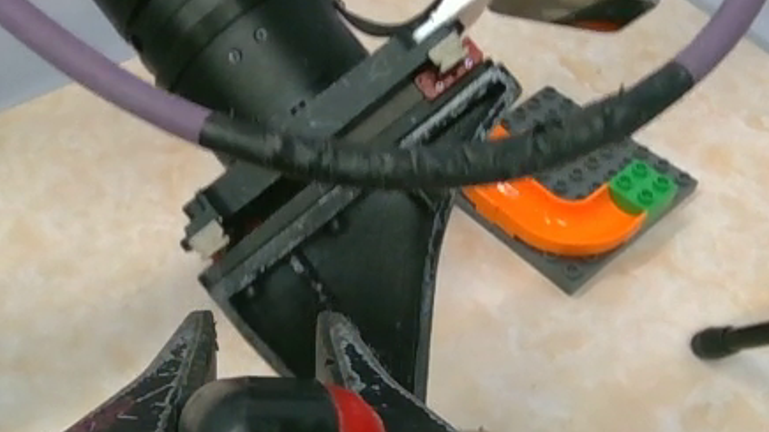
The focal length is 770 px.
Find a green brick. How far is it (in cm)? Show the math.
Pixel: (642, 189)
Edges: (616, 175), (666, 206)
Apparent size = √((666 - 616)² + (206 - 175)²) = 59 px
Real size ≈ 3.5 cm
Distance = focal length × real size / apparent size = 770 × 3.5 / 59 = 45.7 cm
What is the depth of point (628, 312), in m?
0.456
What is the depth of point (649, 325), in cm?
44.9
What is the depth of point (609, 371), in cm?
43.3
